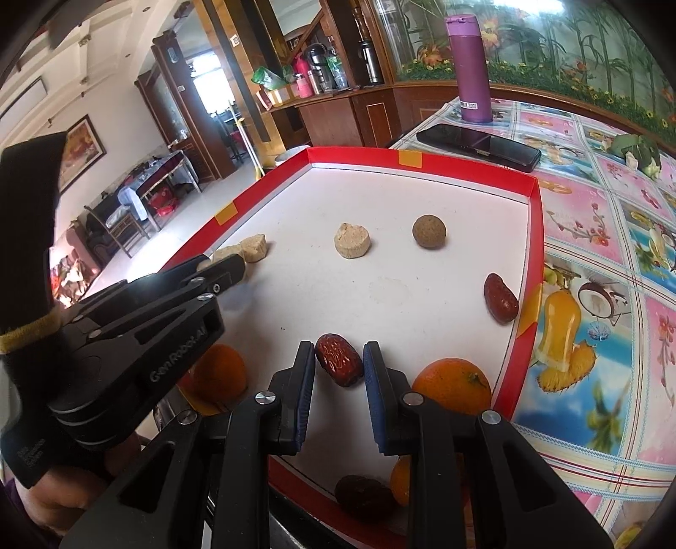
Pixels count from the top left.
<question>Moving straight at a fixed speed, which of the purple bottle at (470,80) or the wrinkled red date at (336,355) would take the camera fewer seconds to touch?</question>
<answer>the wrinkled red date</answer>
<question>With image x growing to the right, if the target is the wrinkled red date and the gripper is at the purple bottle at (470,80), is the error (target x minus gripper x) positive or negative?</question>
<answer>negative</answer>
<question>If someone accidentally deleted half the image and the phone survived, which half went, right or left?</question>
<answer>left</answer>
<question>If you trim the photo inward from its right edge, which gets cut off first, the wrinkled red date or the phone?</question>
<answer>the phone</answer>
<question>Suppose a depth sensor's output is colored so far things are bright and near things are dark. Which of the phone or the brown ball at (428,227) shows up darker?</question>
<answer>the brown ball</answer>
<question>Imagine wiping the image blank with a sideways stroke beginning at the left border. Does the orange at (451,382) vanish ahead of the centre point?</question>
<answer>no</answer>
